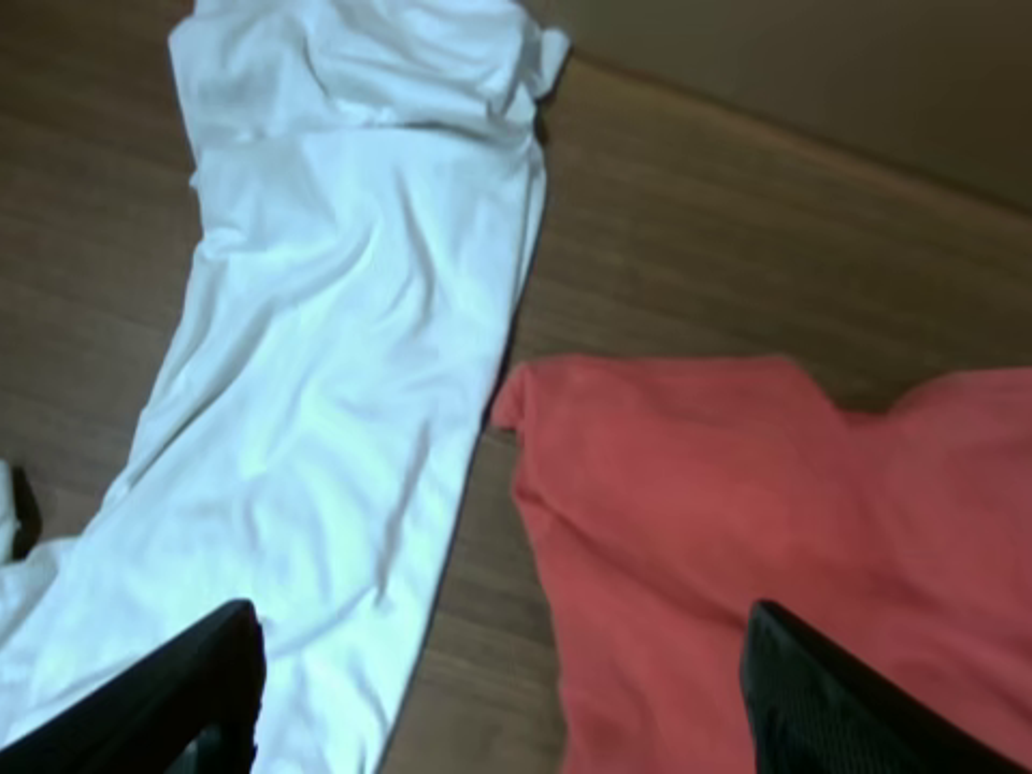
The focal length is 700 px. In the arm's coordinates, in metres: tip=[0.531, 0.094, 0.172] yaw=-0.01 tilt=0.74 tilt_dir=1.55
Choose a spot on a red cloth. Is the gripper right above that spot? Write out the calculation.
Red cloth: pixel (964, 525)
Going straight down, the gripper lands at: (502, 607)
Gap right in the image ≈ 0.181 m
Gap up in the image ≈ 0.031 m
Image right, in the arm's axes = (cos(yaw), sin(yaw)) = (cos(-0.01), sin(-0.01)) = (1.000, -0.010)
Image up, in the arm's axes = (-sin(yaw), cos(yaw)) = (0.010, 1.000)
Move = gap right × image right + gap up × image up = 0.181 × (1.000, -0.010) + 0.031 × (0.010, 1.000) = (0.181, 0.029) m
Goal = tip + move = (0.531, 0.094) + (0.181, 0.029) = (0.712, 0.123) m
Length of the move = √(0.181² + 0.029²) = 0.183 m
Lined up (within 0.02 m)? 0.183 ≥ 0.02, so no
